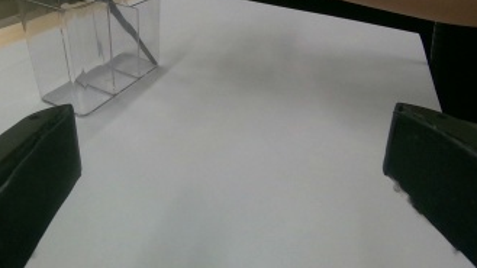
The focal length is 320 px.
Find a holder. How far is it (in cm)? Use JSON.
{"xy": [89, 47], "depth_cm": 26.4}
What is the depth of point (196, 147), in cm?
26.7
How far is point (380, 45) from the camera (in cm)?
48.4
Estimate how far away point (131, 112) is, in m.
0.300
